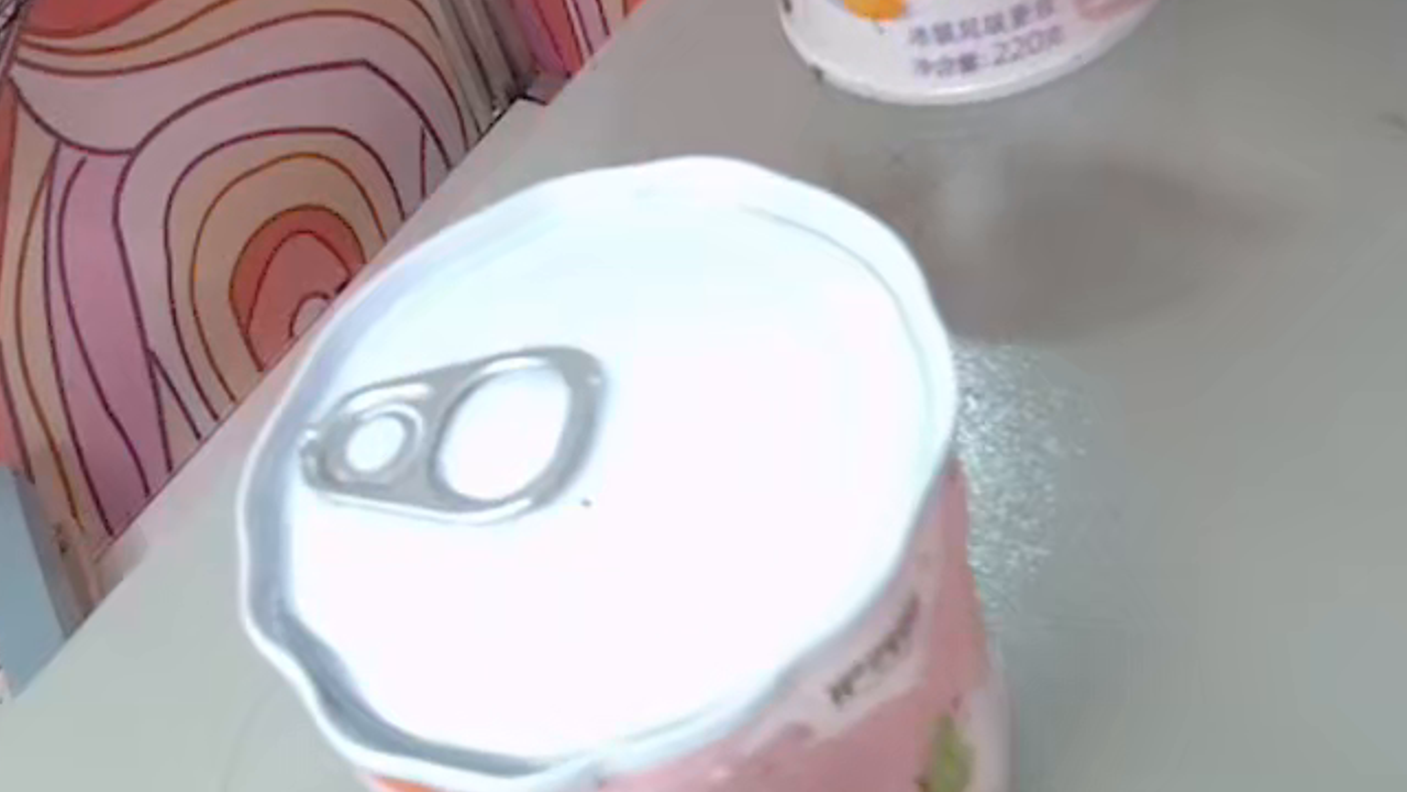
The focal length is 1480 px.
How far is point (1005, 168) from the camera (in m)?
0.25
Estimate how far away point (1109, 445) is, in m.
0.21
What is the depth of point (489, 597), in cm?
14.2
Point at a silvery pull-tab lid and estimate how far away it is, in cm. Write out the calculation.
Location: (458, 441)
Opposite edges: (305, 480), (598, 412)
Size in pixels = √((598 - 305)² + (480 - 412)²) = 301 px
Physical size ≈ 3.3 cm
Depth = focal length × physical size / size in pixels = 1480 × 3.3 / 301 = 16.2 cm
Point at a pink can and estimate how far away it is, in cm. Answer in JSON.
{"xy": [605, 485], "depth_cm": 14.7}
